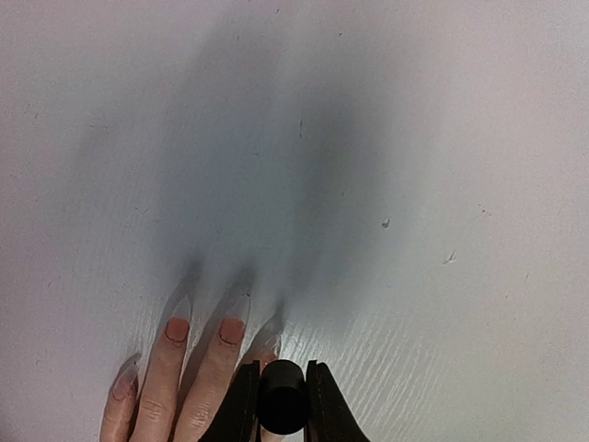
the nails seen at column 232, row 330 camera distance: 13 centimeters
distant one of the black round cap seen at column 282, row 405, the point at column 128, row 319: The point at column 128, row 319
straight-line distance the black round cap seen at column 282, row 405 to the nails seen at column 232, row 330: 7 centimeters
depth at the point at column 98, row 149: 14 centimeters
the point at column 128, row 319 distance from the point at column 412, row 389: 16 centimeters
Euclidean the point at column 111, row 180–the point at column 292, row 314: 11 centimeters
